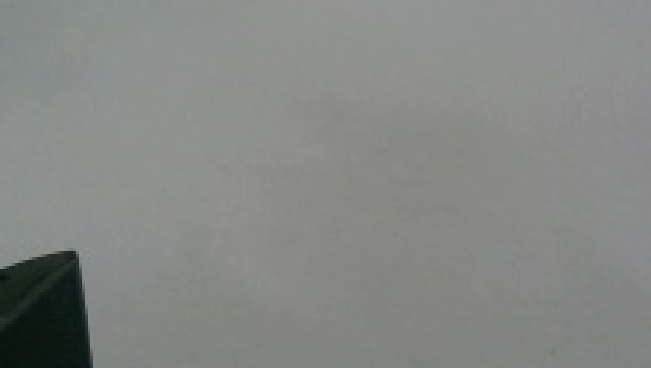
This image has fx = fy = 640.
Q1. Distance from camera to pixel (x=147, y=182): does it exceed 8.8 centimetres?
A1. Yes

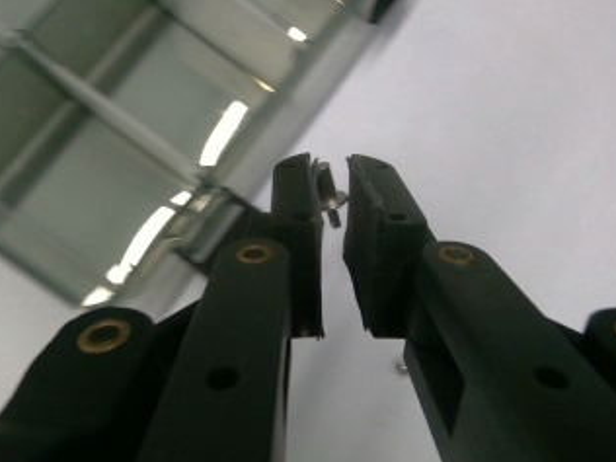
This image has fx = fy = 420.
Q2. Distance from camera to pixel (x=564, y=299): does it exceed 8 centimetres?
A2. Yes

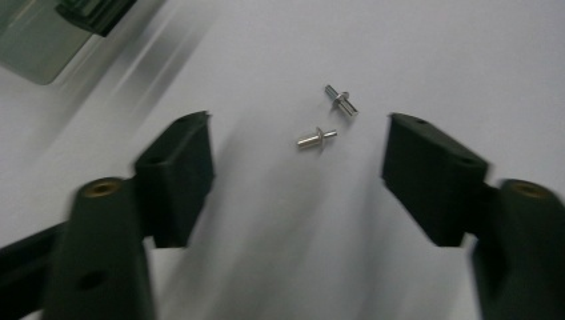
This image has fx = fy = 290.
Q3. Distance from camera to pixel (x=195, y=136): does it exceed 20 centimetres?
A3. No

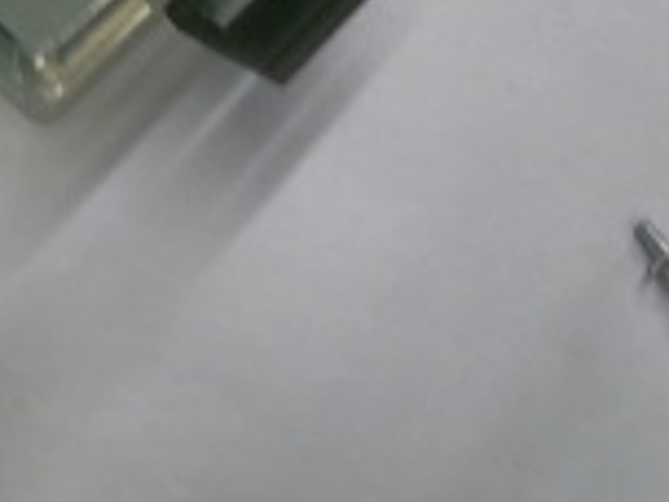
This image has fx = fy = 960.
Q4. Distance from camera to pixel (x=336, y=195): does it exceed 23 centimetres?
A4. No

